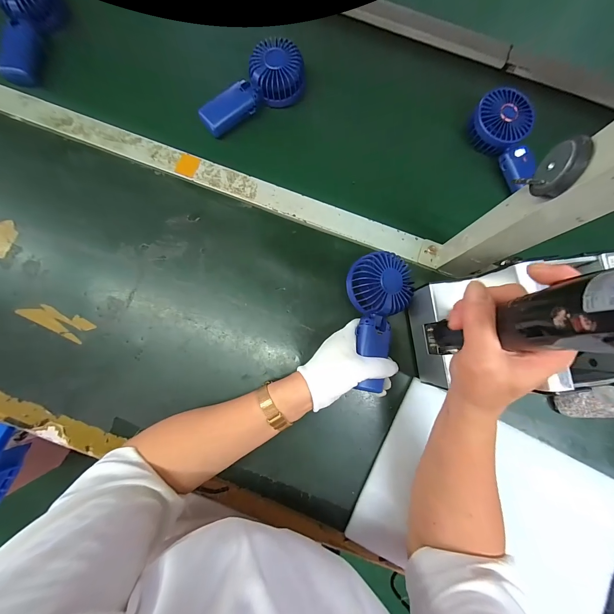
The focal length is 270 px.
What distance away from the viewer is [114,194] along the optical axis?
408 mm

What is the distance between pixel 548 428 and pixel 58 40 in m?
0.95

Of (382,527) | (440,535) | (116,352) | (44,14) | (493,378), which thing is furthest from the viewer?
(44,14)

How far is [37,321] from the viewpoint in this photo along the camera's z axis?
362 millimetres

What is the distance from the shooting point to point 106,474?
0.26 meters

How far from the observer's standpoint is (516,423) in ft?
1.25

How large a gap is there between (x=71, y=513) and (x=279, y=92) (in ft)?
1.81

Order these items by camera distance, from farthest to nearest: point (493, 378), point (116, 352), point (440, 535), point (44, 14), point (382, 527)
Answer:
point (44, 14) > point (116, 352) > point (382, 527) > point (440, 535) > point (493, 378)

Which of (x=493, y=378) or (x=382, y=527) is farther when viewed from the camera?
(x=382, y=527)

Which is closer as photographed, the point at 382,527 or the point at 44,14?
the point at 382,527

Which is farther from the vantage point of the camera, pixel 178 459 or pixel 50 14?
pixel 50 14

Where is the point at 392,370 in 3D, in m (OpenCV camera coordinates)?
(0.103, 0.076, 0.331)

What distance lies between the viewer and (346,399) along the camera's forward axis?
383mm

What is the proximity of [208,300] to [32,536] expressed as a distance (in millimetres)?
267

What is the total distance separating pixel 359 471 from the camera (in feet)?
1.20

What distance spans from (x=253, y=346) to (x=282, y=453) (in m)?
0.15

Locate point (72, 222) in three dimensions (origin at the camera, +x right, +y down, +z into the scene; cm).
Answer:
(-33.9, -12.2, 39.7)

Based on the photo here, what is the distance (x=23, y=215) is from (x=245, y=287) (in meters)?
0.34

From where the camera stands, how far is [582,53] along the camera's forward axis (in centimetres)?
50.6

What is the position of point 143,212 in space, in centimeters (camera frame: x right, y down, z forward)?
(-24.0, -13.9, 40.2)

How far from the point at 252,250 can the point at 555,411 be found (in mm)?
483

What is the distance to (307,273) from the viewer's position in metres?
0.41

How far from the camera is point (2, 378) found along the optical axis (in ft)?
1.15
